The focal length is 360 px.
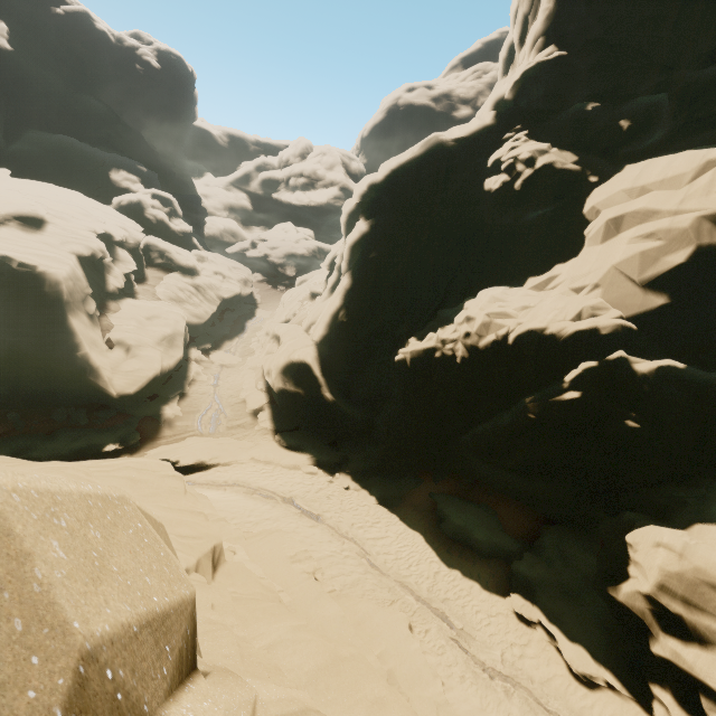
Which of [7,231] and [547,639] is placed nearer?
[547,639]

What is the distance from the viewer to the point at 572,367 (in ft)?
45.0

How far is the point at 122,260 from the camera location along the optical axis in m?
29.7

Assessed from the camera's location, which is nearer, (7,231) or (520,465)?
(520,465)

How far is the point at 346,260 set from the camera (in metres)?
23.5

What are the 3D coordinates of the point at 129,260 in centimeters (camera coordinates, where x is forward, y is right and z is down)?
(3030, -1936, -828)

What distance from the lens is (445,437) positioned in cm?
1880

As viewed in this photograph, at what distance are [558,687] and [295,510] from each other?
11.5 metres

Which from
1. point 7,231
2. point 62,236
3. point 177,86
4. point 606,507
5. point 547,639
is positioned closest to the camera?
point 547,639

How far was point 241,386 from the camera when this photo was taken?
2895 centimetres

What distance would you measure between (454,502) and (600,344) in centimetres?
1040

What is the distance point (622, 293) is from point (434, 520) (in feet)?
42.6

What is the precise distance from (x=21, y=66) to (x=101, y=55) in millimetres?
15500

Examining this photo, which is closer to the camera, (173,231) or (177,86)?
(173,231)

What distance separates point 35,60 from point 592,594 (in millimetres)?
77385

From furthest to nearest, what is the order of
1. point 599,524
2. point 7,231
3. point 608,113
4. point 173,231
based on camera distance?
1. point 173,231
2. point 7,231
3. point 608,113
4. point 599,524

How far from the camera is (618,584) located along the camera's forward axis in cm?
1110

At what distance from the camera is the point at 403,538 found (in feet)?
55.4

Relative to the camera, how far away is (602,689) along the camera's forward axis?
11.0 metres

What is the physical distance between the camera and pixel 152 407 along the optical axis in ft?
76.0

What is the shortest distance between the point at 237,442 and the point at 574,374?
64.3 feet

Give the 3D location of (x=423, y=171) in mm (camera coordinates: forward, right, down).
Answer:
(21453, 3922, -11162)

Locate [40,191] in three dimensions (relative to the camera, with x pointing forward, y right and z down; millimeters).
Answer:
(28031, -24834, -13008)
